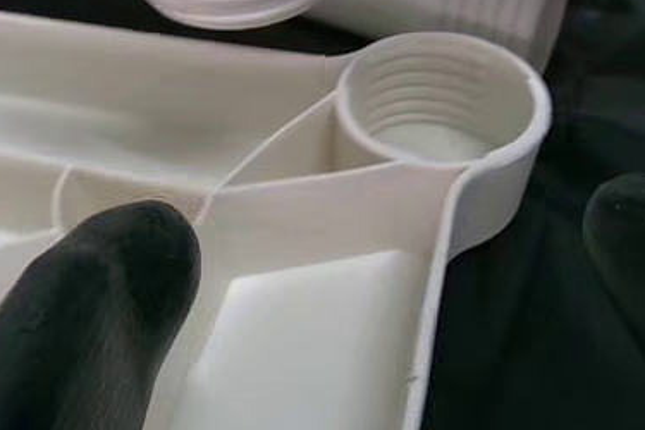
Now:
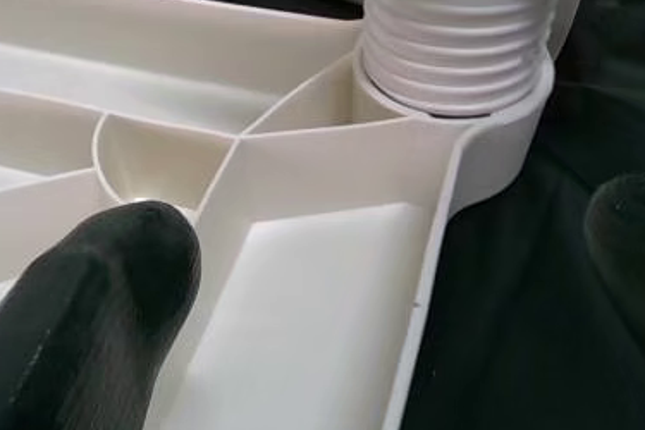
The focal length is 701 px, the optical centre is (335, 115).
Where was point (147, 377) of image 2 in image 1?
on the gripper
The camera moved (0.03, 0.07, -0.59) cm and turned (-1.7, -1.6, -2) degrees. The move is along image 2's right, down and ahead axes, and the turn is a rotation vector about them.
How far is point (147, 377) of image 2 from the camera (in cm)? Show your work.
Same point in image 1: it moves with the camera, so can't triangulate
Depth by eye: about 8.7 cm
